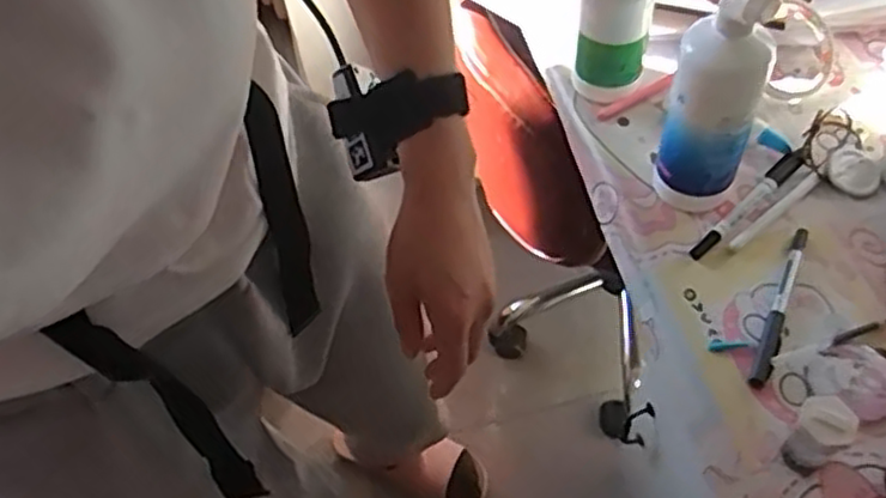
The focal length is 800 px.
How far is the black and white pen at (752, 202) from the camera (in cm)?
60.4
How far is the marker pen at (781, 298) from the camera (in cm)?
55.2
